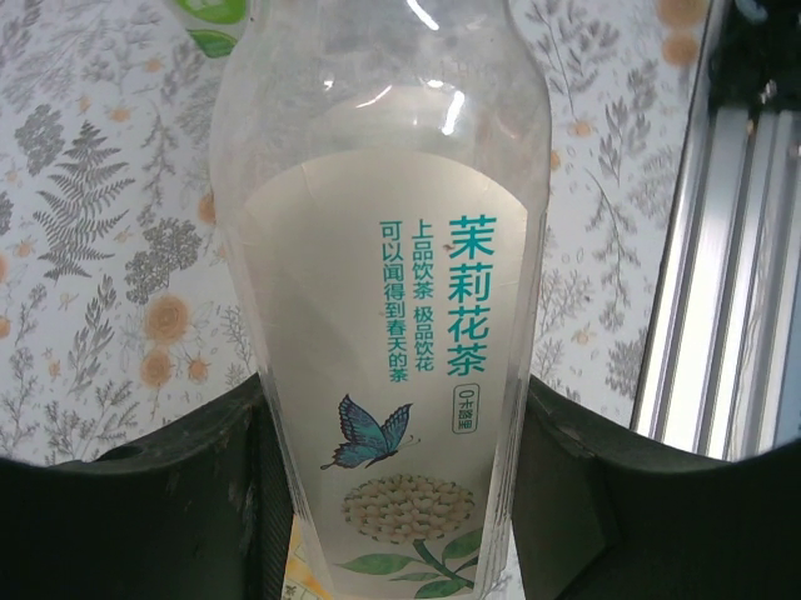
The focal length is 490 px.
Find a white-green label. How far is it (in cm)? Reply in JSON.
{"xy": [384, 253], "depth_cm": 7.1}
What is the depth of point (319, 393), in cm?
8.7
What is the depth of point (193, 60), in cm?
46.8
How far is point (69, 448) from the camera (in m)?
0.410
